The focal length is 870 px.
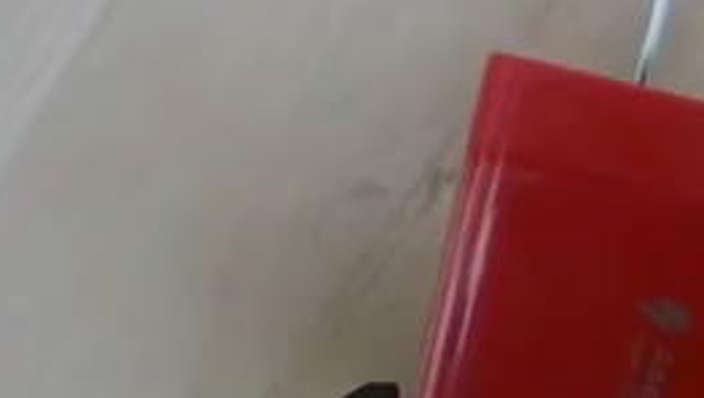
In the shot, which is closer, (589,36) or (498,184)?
(498,184)

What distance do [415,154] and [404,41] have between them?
15 mm

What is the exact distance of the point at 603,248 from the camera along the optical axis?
0.09 m

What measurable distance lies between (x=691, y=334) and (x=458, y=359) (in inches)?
0.97

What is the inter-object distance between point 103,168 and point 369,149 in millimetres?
36

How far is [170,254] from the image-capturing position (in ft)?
0.41

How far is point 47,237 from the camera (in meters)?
0.13

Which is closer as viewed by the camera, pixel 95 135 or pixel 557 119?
pixel 557 119

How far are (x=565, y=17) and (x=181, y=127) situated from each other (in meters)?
0.05

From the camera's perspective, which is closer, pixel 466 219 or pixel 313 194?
pixel 466 219

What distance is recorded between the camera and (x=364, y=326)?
0.393 feet

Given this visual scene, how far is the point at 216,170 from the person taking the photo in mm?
123

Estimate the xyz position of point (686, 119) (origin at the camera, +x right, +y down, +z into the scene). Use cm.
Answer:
(3.3, -0.8, 8.4)

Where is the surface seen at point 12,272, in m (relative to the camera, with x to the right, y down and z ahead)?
(-0.046, 0.011, 0.130)

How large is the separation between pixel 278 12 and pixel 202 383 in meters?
0.05

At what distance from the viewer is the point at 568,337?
0.09 metres

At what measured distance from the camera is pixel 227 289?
0.12 m

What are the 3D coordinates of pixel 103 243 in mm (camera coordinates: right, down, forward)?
(-33, 6, 127)

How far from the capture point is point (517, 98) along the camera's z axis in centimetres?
8.8

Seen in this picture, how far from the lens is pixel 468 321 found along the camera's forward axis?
0.09m
